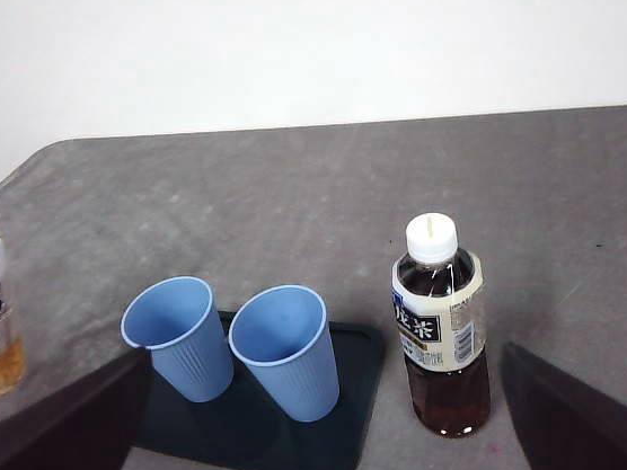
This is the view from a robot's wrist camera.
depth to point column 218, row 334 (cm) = 47.6
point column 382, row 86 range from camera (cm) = 78.9
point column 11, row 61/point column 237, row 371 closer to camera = point column 237, row 371
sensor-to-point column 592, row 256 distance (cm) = 52.4
